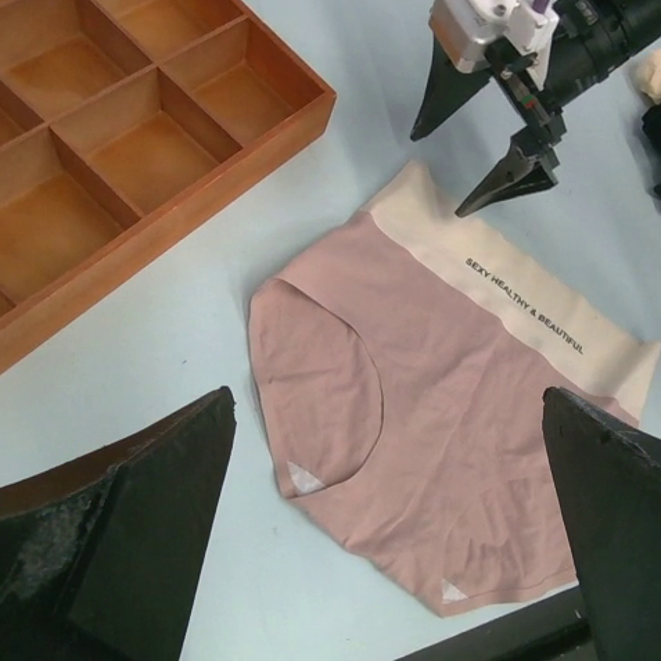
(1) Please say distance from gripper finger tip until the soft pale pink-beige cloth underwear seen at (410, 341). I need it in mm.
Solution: 267 mm
